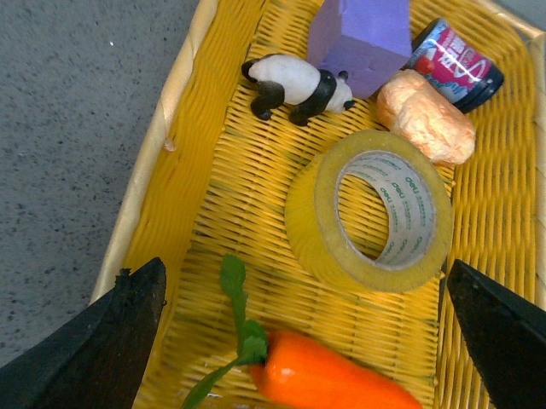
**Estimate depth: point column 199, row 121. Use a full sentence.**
Point column 199, row 121 appears at a camera distance of 208 mm.

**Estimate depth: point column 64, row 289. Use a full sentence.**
Point column 64, row 289 appears at a camera distance of 199 mm.

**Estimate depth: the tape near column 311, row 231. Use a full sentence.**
The tape near column 311, row 231 appears at a camera distance of 212 mm.

